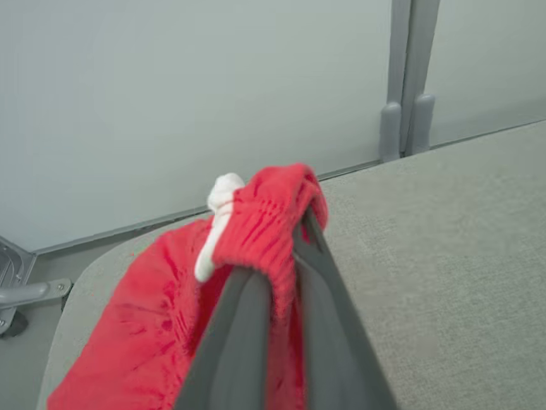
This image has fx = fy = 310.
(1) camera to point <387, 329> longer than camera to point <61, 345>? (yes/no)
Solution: No
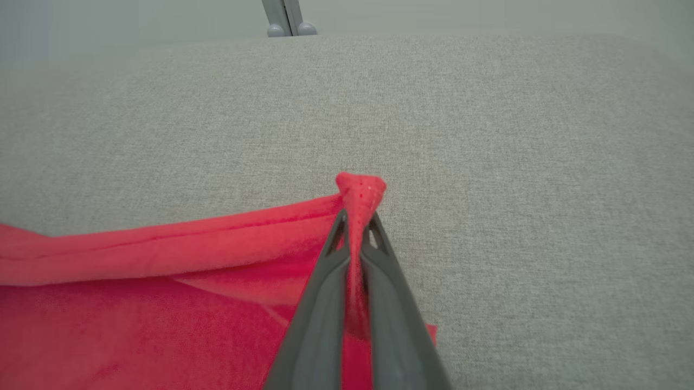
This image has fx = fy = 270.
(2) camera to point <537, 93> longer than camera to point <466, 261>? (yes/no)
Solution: Yes
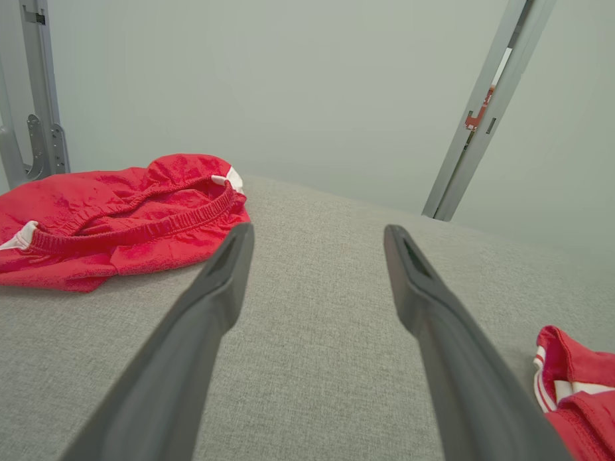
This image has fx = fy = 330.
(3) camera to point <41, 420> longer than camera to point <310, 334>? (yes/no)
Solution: No
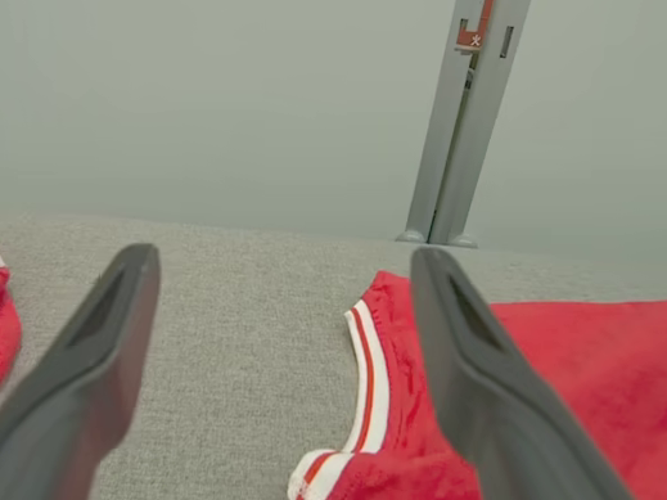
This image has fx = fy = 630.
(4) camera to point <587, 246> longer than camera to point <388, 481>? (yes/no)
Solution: Yes
